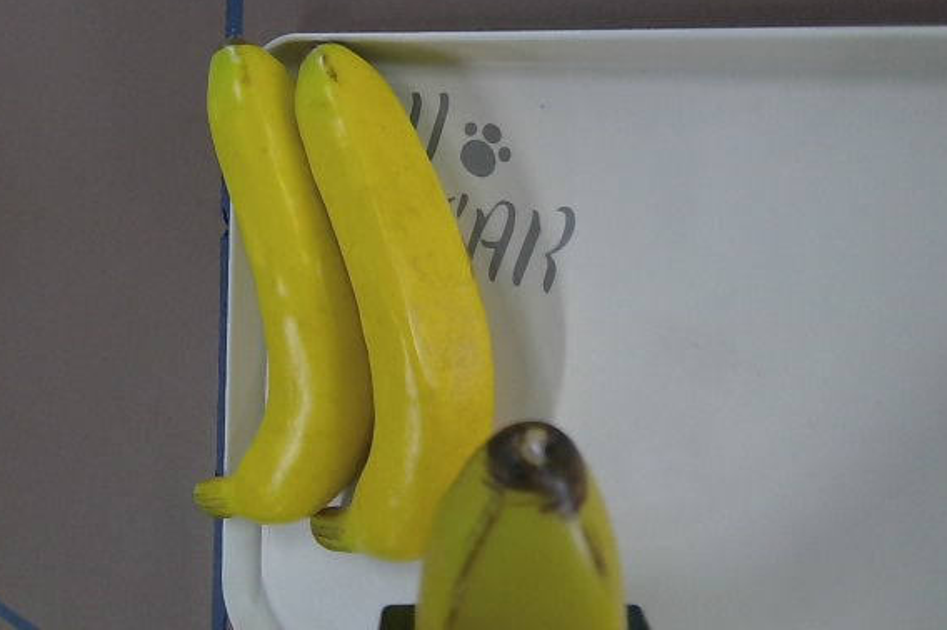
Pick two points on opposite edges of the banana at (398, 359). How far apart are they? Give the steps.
Physical size ≈ 16.6 cm
Endpoints: (388, 86), (406, 559)
Size in the image = sqrt((406 - 388)^2 + (559 - 86)^2) = 473 px
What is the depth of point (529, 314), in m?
0.27
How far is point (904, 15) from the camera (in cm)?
20.2
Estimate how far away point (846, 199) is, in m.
0.21
